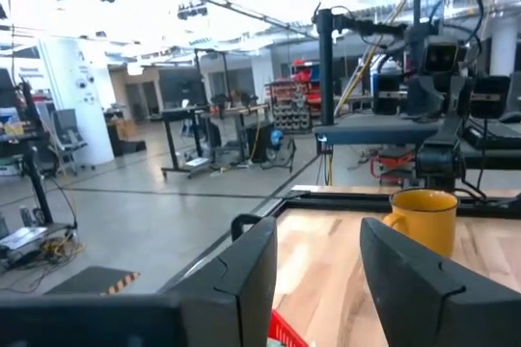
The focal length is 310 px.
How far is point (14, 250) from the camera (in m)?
2.37
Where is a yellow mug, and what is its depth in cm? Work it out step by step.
Location: (422, 216)
Opposite edges: (392, 207), (454, 227)
Span in the image = √((454 − 392)² + (227 − 207)²) = 65 px
Actual span ≈ 10.2 cm
Depth = focal length × actual span ÷ span in the image = 310 × 10.2 ÷ 65 = 48.6 cm
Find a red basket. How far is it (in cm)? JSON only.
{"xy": [281, 326], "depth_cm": 33.2}
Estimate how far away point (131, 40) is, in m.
4.83
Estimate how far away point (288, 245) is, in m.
0.61
